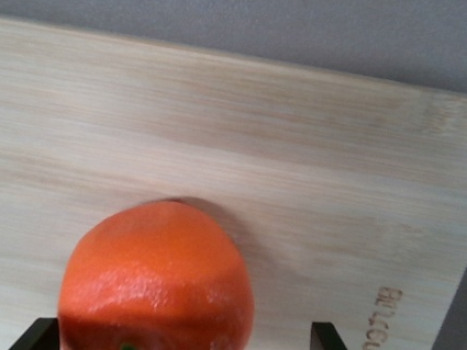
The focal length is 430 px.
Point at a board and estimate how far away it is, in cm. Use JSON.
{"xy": [352, 185], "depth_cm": 17.3}
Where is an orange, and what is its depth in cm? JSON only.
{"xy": [156, 303], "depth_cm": 13.9}
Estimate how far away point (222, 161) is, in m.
0.18
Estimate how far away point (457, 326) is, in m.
0.20
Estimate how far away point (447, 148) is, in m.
0.16
